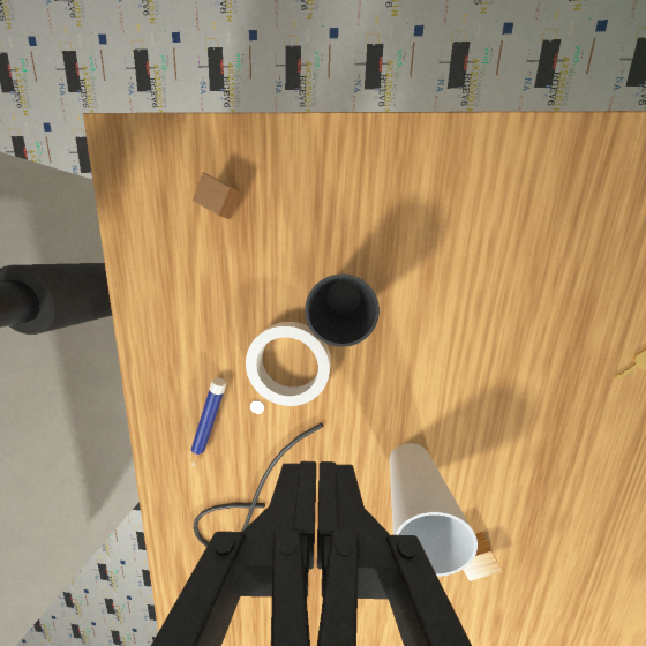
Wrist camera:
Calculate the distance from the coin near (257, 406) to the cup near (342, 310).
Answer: 17.5cm
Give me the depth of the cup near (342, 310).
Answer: 33.1cm
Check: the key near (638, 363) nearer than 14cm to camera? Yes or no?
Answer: no
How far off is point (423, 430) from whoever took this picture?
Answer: 36.2cm
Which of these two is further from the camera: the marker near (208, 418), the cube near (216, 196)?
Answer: the marker
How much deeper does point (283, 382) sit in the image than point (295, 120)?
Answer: 7.2cm
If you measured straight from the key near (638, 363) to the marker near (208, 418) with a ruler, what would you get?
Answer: 52.0cm
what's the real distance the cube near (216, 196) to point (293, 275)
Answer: 11.4cm
